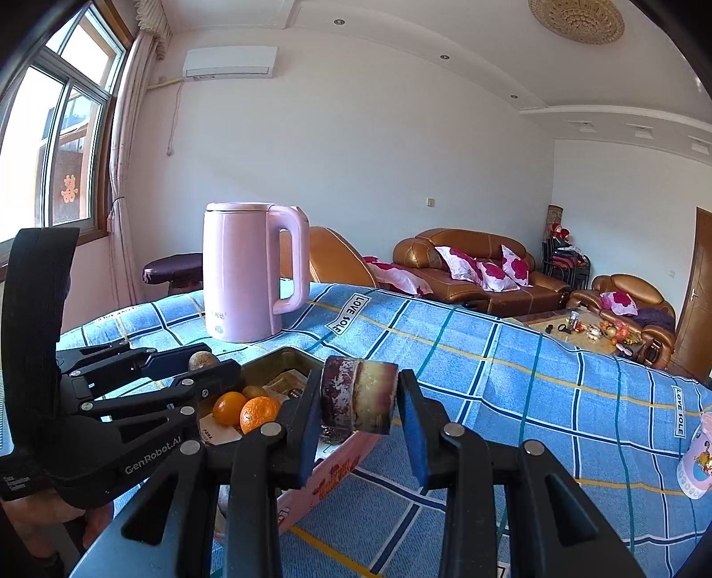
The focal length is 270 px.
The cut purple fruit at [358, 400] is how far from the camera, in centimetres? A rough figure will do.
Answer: 10 centimetres.
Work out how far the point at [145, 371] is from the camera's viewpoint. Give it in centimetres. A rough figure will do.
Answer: 14 centimetres.
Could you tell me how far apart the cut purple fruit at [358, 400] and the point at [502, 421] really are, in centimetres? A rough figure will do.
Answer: 26 centimetres.
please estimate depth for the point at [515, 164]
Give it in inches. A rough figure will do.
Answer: 114 inches.
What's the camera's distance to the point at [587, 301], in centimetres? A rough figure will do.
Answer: 230 centimetres.
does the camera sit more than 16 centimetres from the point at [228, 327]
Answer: Yes.
